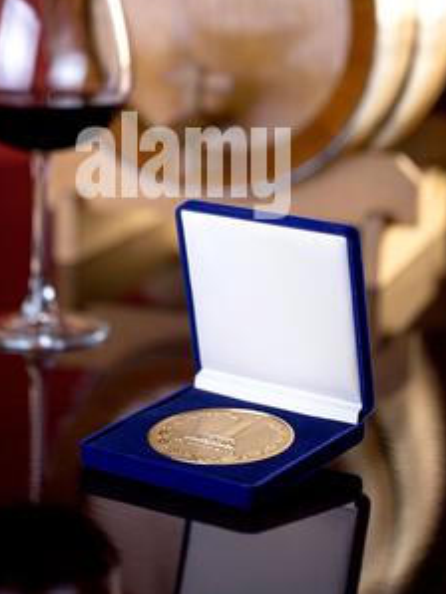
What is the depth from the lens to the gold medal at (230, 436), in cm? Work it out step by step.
Edges: (147, 436), (295, 436)
Actual size parallel to the image plane: about 6.2 cm
Apparent size = 295 - 147 = 148 px
Focal length: about 1350 px
Distance from the camera = focal length * actual size / apparent size = 1350 * 6.2 / 148 = 56.6 cm
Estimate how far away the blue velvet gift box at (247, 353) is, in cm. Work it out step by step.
Edges: (225, 204), (225, 505)
Actual size parallel to the image plane: about 13.1 cm
Apparent size = 505 - 204 = 301 px
Distance from the camera = focal length * actual size / apparent size = 1350 * 13.1 / 301 = 58.8 cm
